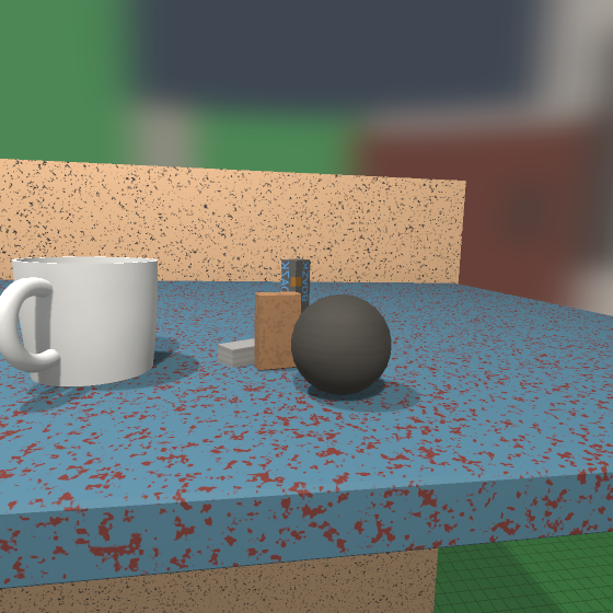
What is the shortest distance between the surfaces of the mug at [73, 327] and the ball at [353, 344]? roughly 3.7 in
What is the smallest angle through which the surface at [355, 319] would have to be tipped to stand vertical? roughly 41°
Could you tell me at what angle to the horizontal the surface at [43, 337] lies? roughly 85°
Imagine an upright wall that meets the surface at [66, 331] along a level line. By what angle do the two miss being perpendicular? roughly 86°
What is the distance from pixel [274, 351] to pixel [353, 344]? roughly 3.3 in
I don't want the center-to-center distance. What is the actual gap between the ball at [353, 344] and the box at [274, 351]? roughly 1.0 in
